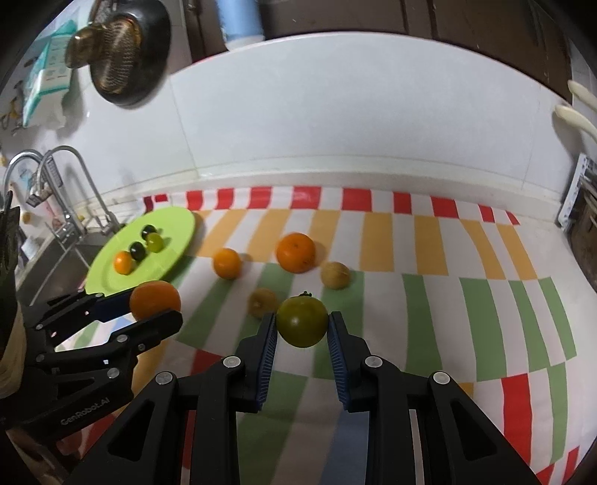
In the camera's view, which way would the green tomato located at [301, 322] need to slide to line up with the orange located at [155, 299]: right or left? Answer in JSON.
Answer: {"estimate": "left"}
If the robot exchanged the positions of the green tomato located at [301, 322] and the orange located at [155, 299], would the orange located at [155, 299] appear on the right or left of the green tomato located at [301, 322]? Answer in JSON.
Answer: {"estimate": "right"}
